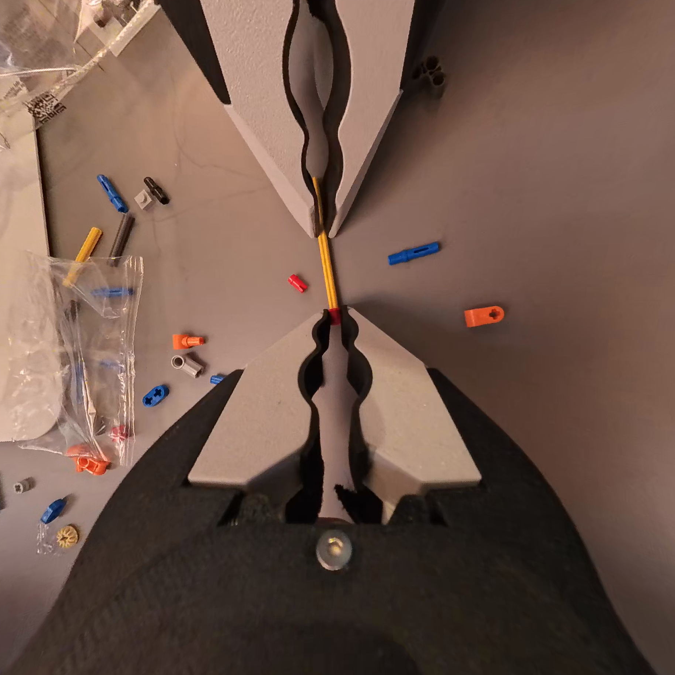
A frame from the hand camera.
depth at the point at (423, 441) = 2.8in.
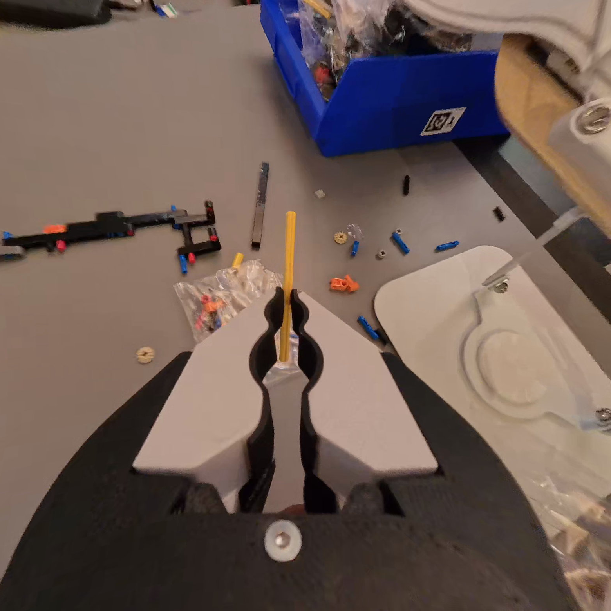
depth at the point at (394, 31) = 11.1in.
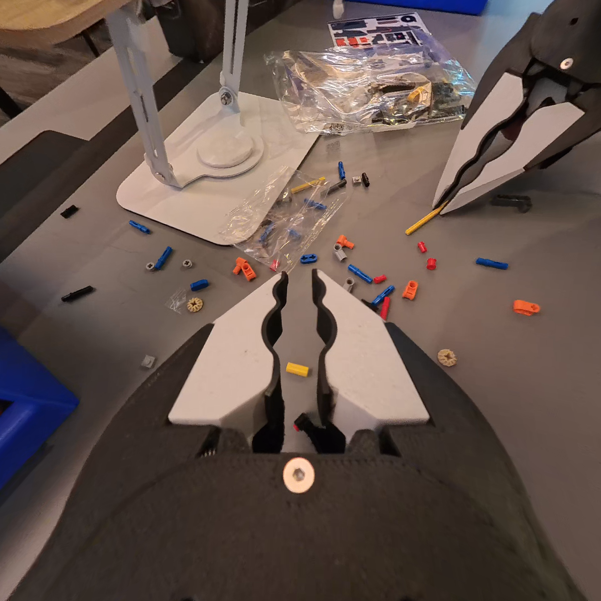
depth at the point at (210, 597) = 1.4in.
